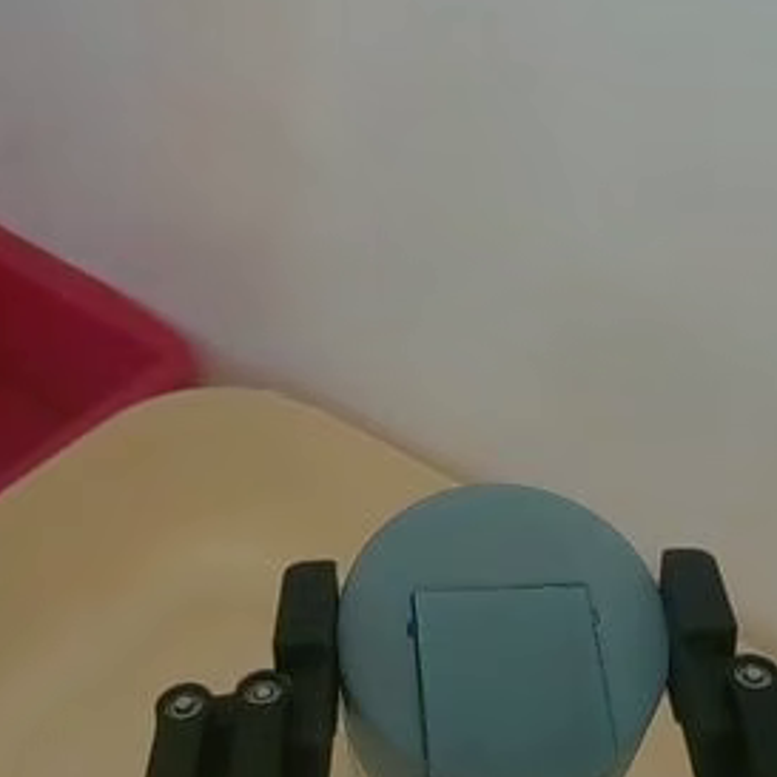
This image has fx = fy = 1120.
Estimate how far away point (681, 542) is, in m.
0.345
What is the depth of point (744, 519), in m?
0.327
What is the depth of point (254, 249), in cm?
37.9
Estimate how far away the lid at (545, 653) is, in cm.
16.1
